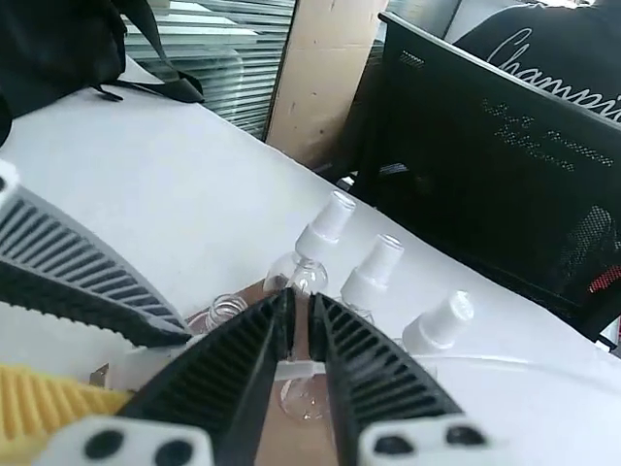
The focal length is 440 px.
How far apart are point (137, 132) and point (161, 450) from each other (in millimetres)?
542

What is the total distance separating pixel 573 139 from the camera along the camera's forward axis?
49.8cm

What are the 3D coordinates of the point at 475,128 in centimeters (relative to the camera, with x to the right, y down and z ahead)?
(20.4, -13.6, 57.1)

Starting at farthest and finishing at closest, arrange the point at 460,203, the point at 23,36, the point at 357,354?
the point at 460,203, the point at 23,36, the point at 357,354

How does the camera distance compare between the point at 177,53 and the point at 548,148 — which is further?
the point at 177,53

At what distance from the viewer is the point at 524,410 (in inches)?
15.05

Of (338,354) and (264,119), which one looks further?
(264,119)

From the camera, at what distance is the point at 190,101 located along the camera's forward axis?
66.1 centimetres

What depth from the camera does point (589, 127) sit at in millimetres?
476

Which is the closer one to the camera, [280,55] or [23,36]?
[23,36]

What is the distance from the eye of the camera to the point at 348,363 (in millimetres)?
99

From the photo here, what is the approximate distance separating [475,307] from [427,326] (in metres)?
0.284

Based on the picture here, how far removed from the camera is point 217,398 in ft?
0.288

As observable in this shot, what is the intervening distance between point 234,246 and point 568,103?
39.1 cm

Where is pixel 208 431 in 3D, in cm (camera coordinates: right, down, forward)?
(-2.0, 3.6, 7.9)

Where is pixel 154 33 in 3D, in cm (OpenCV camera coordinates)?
(-24.0, -29.2, 64.1)

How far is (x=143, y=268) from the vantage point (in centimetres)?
37.4

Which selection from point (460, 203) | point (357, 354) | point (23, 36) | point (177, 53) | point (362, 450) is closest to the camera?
point (362, 450)

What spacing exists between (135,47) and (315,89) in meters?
0.662

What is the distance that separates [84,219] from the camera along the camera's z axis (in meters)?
0.398

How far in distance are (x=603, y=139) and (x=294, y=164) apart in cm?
36.8

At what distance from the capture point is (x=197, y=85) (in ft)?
2.312

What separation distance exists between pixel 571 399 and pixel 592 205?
9.56 inches
